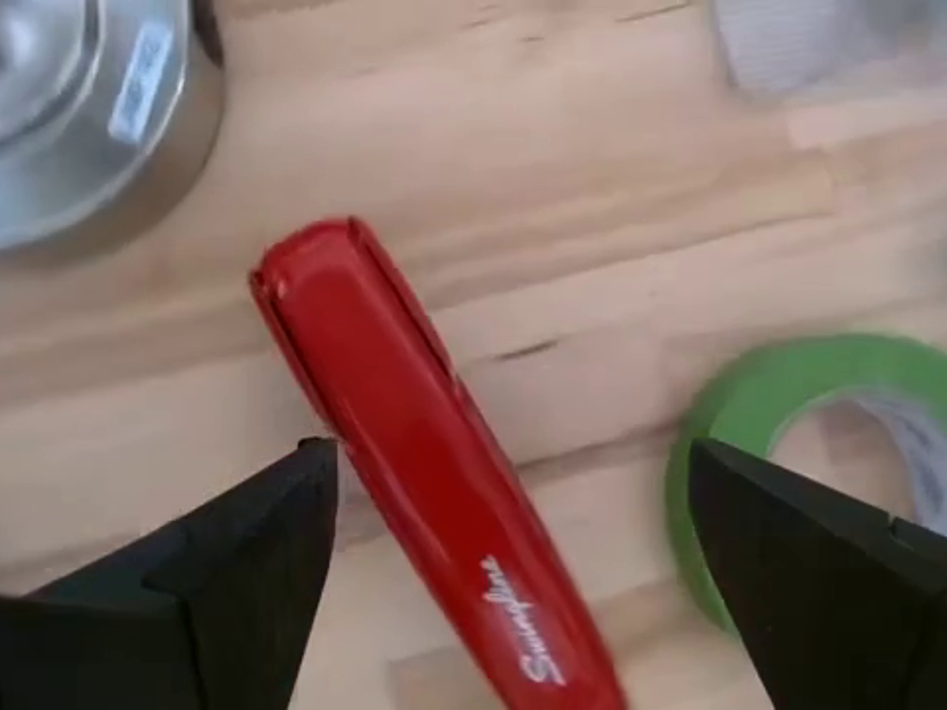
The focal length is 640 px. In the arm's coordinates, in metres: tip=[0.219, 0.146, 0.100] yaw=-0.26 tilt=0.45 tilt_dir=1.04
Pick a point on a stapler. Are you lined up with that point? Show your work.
Stapler: at (419, 474)
Spot straight below the gripper: (470, 452)
Gap right in the image: about -0.014 m
Gap up in the image: about -0.006 m
Image right, in the arm's axes = (cos(yaw), sin(yaw)) = (cos(-0.26), sin(-0.26)) = (0.966, -0.257)
Image up, in the arm's axes = (-sin(yaw), cos(yaw)) = (0.257, 0.966)
Move = gap right * image right + gap up * image up = -0.014 * (0.966, -0.257) + (-0.006) * (0.257, 0.966) = (-0.015, -0.002) m
Target = tip + move = (0.219, 0.146) + (-0.015, -0.002) = (0.204, 0.144) m
Length of the move = sqrt((-0.015)^2 + (-0.002)^2) = 0.015 m
Lined up (within 0.02 m)? 0.015 < 0.02, so yes
